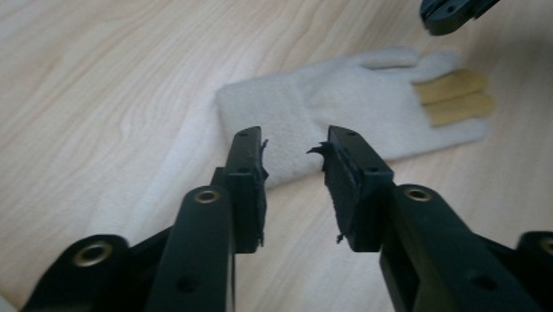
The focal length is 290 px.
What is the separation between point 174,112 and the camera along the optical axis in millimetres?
198

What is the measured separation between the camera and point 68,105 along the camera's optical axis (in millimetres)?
190

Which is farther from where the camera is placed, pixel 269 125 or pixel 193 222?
pixel 269 125

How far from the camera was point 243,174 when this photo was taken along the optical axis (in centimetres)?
8.0

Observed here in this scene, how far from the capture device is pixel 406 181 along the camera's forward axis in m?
0.199

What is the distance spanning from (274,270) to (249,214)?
0.098 meters

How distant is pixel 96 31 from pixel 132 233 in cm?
15.6

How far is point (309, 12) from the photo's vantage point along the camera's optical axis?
0.817 ft

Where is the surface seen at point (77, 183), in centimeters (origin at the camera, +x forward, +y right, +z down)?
(17.2, -12.0, 1.7)

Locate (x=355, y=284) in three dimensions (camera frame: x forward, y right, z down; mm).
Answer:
(169, 47, 76)

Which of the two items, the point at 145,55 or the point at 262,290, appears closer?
the point at 262,290

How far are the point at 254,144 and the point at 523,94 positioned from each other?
0.264m

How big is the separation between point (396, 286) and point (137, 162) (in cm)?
16.3

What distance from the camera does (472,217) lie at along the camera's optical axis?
19.5 cm

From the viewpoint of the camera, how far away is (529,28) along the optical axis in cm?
27.6

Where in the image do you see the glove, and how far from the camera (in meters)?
(352, 97), 0.208 meters

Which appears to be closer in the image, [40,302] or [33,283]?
[40,302]

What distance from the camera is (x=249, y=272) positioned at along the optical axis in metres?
0.165
